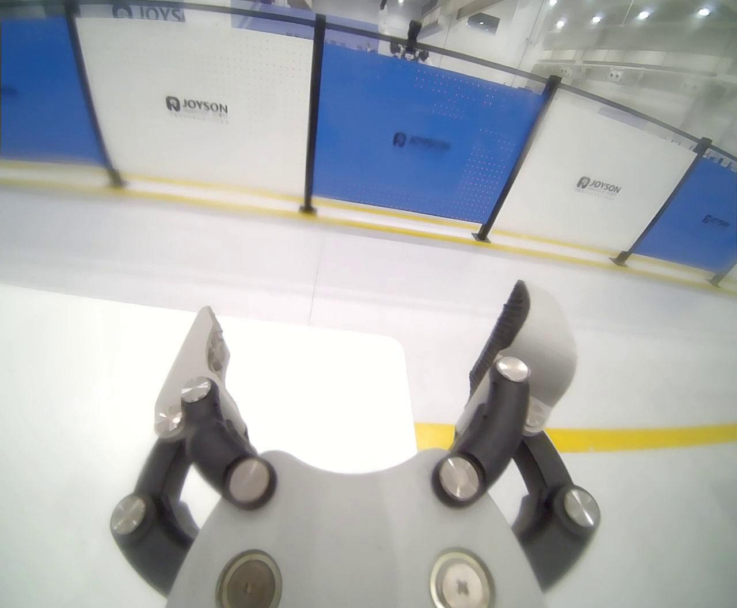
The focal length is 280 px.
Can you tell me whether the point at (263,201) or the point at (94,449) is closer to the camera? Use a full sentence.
Of the point at (263,201) and the point at (94,449), the shallower in depth is the point at (94,449).
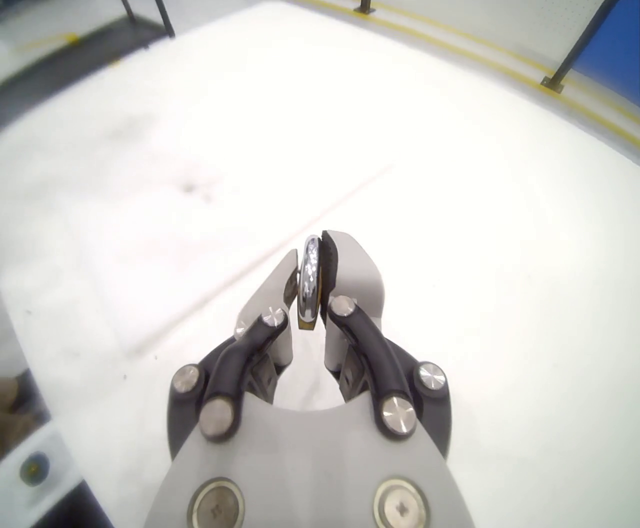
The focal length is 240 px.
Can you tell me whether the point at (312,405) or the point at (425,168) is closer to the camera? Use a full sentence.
Of the point at (312,405) and the point at (425,168), the shallower in depth is the point at (312,405).
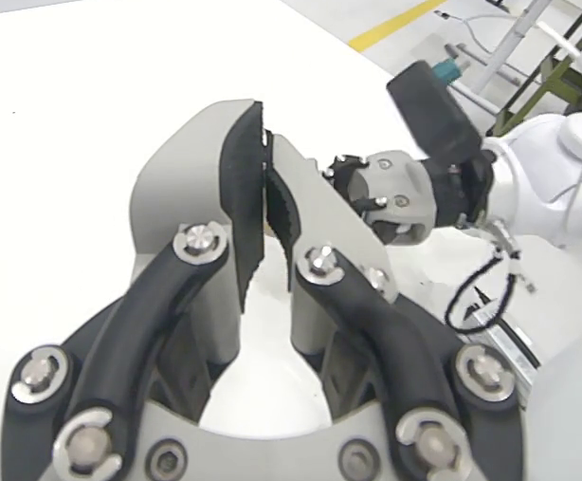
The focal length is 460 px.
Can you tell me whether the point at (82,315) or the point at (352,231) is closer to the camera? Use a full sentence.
Of the point at (82,315) and the point at (352,231), the shallower in depth is the point at (352,231).
